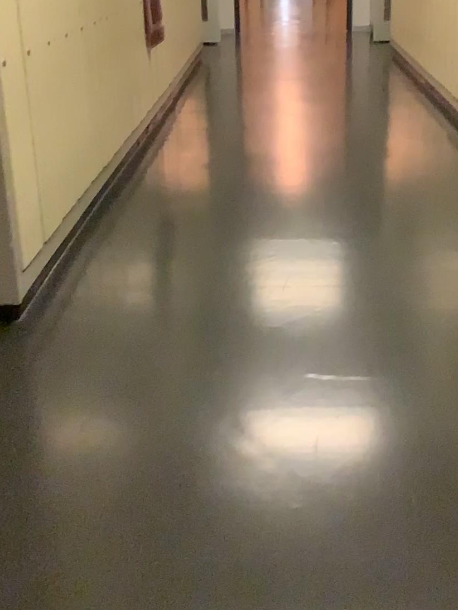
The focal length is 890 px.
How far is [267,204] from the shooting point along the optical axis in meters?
4.68

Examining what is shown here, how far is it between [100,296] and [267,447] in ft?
4.32

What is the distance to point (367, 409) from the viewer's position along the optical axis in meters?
2.75

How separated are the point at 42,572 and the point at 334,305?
170cm

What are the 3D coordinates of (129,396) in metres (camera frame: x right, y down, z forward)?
(-0.32, 0.29, 2.89)

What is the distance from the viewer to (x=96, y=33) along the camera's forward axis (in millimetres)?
4658

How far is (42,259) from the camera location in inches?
148

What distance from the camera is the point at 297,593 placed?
6.64 feet

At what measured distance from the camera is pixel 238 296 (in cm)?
359

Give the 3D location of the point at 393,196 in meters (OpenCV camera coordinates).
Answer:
(0.89, -0.59, 4.73)

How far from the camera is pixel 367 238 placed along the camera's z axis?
4.14 m

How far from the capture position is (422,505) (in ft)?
7.53

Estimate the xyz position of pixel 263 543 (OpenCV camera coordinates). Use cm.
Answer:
(8, 57, 219)

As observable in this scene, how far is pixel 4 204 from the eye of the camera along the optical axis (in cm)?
329
